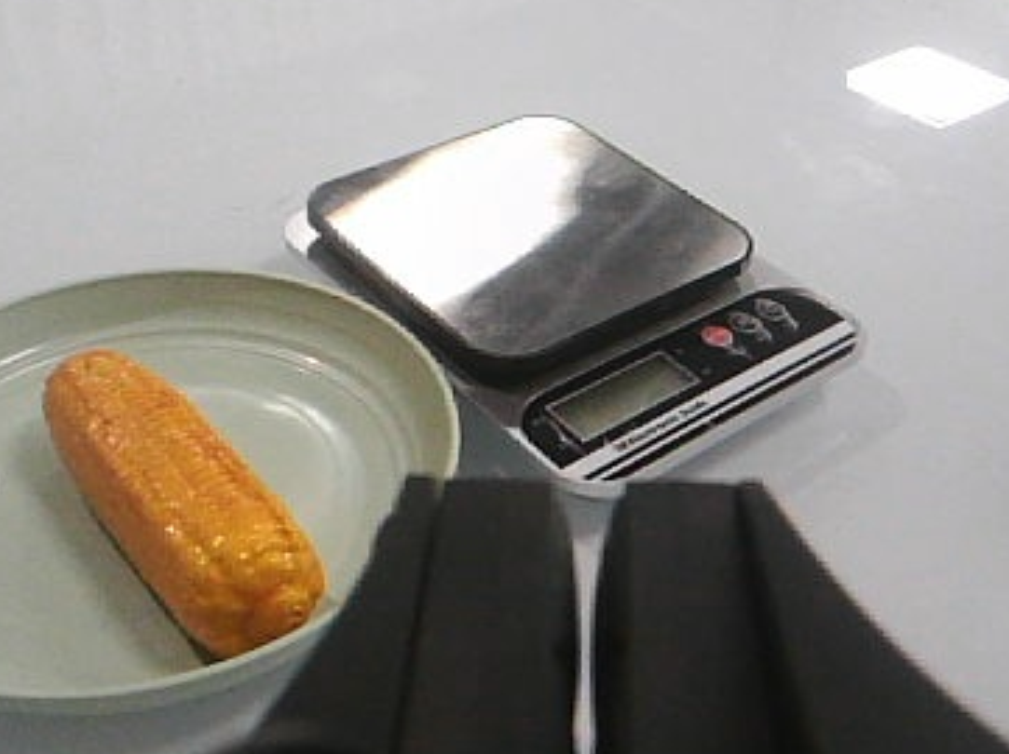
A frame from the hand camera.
(1) Suppose someone pokes the corn so it slides right in the picture; does it go toward the centre or away from the centre of the frame?
(A) away from the centre (B) toward the centre
Solution: (B) toward the centre
(2) To push the corn off the nearer of the photo's left and right edges, which side of it do I poke, right or left?
(A) left (B) right
Solution: (B) right
